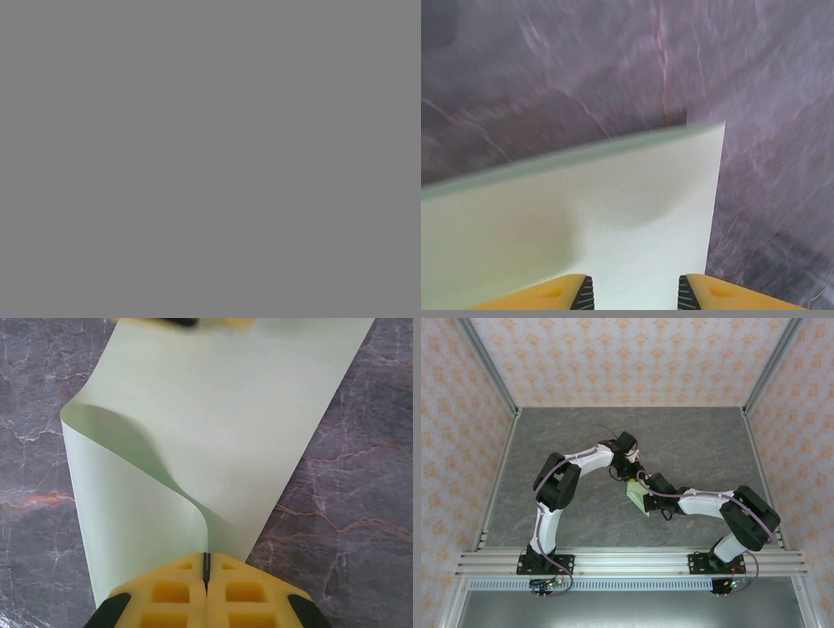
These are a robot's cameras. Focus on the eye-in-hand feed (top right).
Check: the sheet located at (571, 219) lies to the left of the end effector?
yes
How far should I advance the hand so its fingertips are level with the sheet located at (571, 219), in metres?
0.006 metres
